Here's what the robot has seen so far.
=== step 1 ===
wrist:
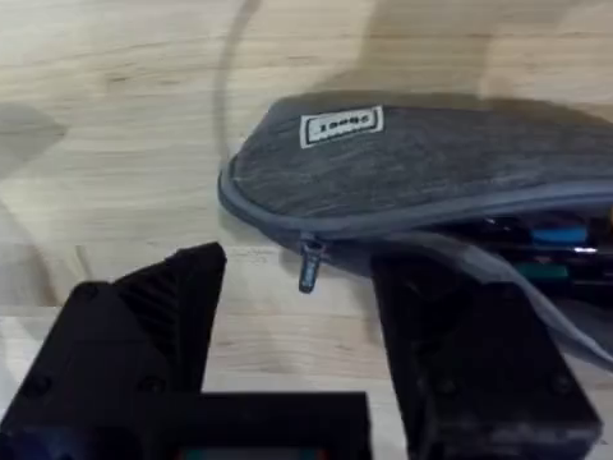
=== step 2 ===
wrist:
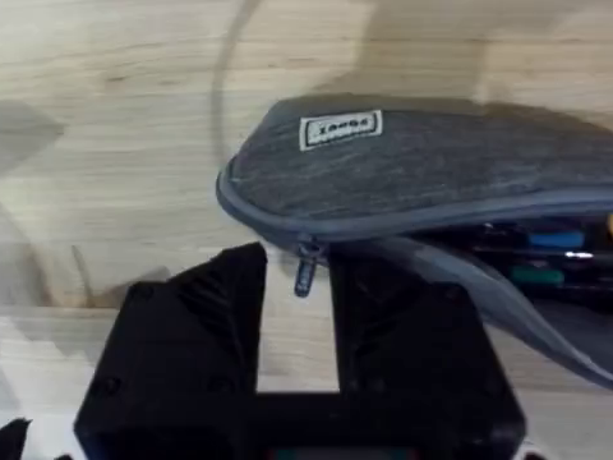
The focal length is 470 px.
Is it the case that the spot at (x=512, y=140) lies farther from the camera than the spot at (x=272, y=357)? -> no
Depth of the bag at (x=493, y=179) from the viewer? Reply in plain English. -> In this image, the depth of the bag at (x=493, y=179) is roughly 6.8 in.
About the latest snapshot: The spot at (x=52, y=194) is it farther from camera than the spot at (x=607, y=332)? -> yes
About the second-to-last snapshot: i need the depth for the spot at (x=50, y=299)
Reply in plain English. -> The distance from the camera to the spot at (x=50, y=299) is 12.5 in.
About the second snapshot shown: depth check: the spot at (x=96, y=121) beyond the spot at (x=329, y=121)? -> yes
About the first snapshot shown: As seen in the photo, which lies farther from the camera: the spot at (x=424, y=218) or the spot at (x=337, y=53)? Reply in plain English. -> Looking at the spot at (x=424, y=218) and the spot at (x=337, y=53), the one further back is the spot at (x=337, y=53).
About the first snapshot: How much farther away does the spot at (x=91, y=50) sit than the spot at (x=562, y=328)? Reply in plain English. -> The range offset of the spot at (x=91, y=50) beyond the spot at (x=562, y=328) is 1.7 in.
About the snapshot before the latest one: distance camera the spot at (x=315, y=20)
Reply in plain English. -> Looking through the camera, the spot at (x=315, y=20) is about 9.2 in away.
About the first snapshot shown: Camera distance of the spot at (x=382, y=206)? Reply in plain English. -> The spot at (x=382, y=206) lies at roughly 7.7 in from the camera.
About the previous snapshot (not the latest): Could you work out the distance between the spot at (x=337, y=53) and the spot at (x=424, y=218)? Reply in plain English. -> A straight line from the spot at (x=337, y=53) to the spot at (x=424, y=218) would be 4.0 in long.
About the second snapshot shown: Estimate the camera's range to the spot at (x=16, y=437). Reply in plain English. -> The scene depth at the spot at (x=16, y=437) is 7.5 in.
